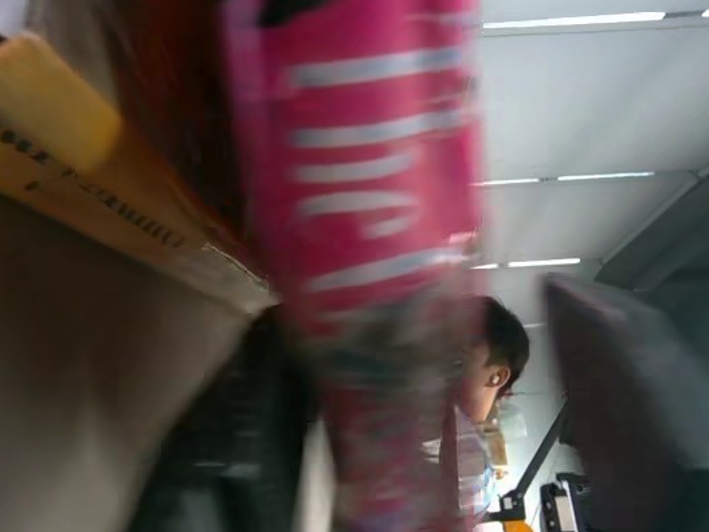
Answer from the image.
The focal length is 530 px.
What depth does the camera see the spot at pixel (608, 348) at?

71 mm.

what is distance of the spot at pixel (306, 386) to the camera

78 mm.

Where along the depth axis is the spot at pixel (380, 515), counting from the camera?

89 mm.

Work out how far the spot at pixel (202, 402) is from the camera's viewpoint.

69 mm.

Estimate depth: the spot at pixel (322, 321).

65 mm.

